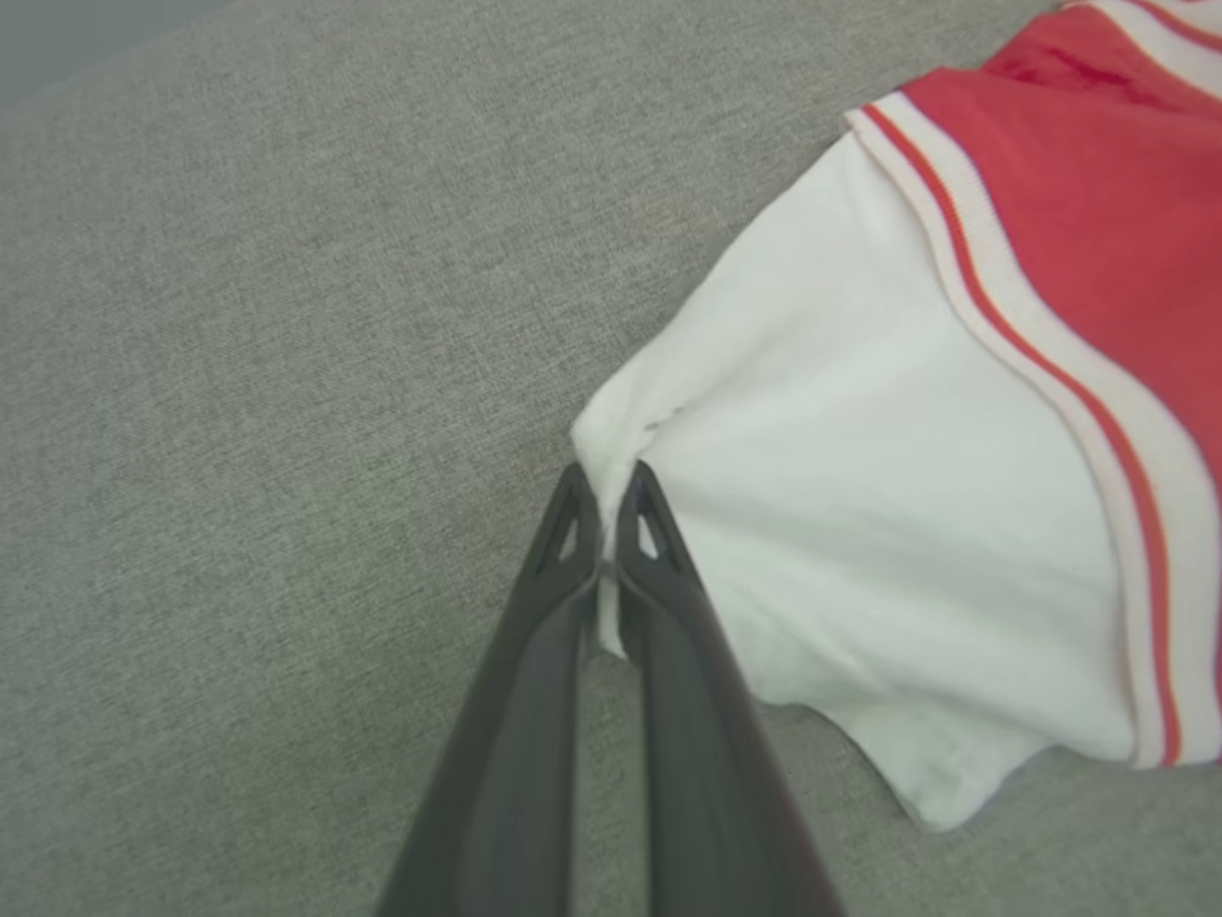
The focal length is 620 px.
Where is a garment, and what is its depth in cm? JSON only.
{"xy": [937, 571], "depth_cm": 11.7}
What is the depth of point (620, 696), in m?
0.13
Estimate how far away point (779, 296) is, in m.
0.13
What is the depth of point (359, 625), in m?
0.14
